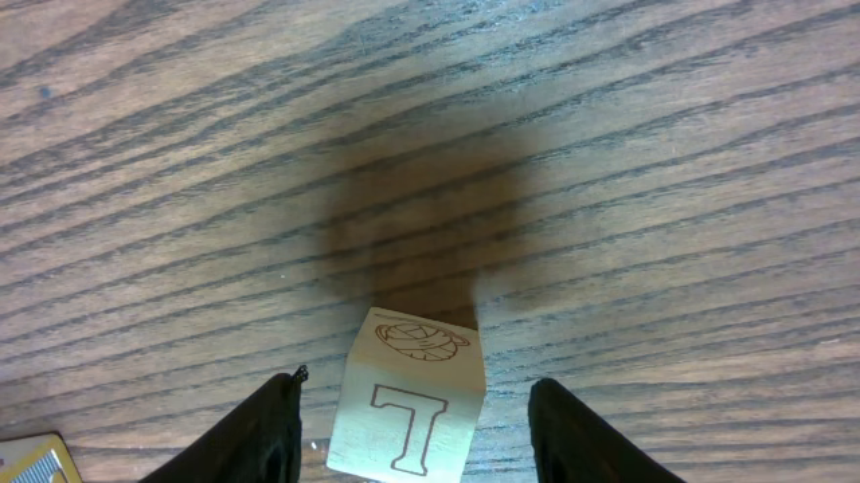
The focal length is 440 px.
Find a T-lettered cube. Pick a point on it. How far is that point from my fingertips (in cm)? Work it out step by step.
Where the fingertips would meet: at (425, 399), depth ≈ 9.5 cm
T-lettered cube: at (413, 389), depth ≈ 8.7 cm
Forward = object depth - fingertip depth = 8.7 - 9.5 = -0.8 cm
Right of the fingertips ≈ -0.2 cm
Down from the fingertips ≈ -0.5 cm
Distance = sqrt(forward^2 + right^2 + down^2) = sqrt((-0.8)^2 + (-0.2)^2 + (-0.5)^2) = 1.0 cm
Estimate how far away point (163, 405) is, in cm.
13.2
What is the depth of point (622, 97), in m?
0.10
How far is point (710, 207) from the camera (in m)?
0.11
